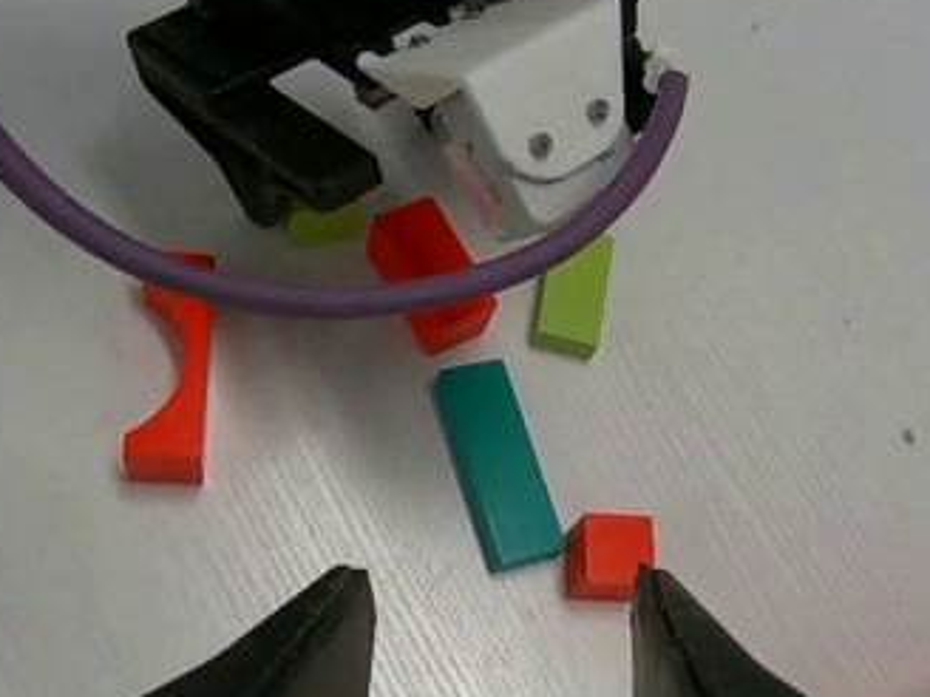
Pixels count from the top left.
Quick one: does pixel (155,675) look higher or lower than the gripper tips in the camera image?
Lower.
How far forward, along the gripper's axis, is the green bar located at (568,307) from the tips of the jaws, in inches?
About 9.3 in.
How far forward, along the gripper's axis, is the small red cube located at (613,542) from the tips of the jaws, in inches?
About 5.6 in.
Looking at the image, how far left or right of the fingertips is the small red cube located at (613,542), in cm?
Right 2.8 cm.
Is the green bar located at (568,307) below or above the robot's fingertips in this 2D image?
Above.
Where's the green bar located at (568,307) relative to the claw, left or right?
Right.
